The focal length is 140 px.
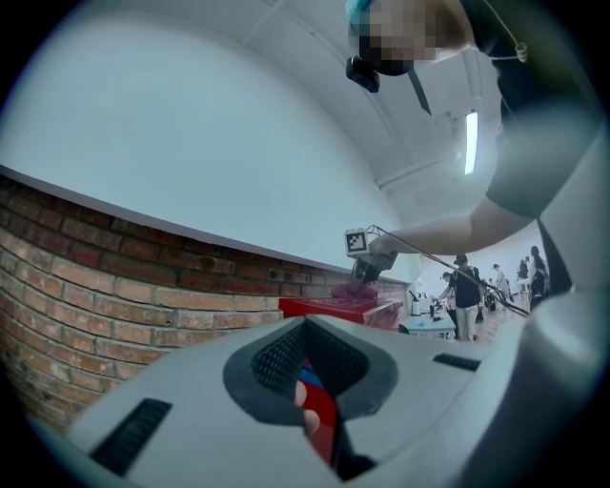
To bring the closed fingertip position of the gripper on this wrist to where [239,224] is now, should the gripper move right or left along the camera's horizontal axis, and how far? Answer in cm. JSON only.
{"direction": "left", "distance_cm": 18.3}

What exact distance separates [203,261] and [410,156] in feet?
9.336

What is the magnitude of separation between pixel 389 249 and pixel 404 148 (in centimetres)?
232.5

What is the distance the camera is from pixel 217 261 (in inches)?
16.62

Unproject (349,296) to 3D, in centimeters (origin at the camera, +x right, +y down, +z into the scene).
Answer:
(13.1, 16.5, 41.5)

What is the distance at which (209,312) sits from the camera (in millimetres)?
366

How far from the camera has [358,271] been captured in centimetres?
39.3

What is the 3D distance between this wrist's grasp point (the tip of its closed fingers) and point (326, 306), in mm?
151

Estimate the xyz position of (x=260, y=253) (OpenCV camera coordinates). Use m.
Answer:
(-0.148, 0.032, 0.455)

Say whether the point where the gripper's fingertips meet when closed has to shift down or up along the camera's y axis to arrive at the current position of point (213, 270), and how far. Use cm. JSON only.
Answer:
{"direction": "down", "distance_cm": 3.3}

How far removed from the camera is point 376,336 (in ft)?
0.236

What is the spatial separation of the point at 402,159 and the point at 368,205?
1485 millimetres

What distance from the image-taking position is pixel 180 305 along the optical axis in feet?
1.023

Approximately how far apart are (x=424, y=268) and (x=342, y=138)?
10.961ft

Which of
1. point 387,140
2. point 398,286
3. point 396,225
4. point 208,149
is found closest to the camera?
point 208,149

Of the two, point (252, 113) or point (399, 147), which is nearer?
point (252, 113)

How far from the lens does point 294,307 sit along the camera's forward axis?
276 mm

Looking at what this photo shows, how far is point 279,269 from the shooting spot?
590 mm

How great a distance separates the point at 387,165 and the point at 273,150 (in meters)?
2.248

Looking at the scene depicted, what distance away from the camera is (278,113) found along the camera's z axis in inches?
23.77

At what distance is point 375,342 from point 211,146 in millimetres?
526

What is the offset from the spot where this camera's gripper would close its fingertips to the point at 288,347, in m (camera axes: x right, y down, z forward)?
(-0.020, 0.017, -0.026)

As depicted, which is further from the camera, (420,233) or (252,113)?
(252,113)

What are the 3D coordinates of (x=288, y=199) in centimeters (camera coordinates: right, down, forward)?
(-6.6, -16.1, 51.6)

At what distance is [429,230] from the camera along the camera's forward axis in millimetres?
306

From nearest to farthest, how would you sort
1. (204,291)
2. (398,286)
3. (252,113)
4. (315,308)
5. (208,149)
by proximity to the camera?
(315,308), (208,149), (204,291), (252,113), (398,286)

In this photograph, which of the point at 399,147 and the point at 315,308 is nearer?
the point at 315,308
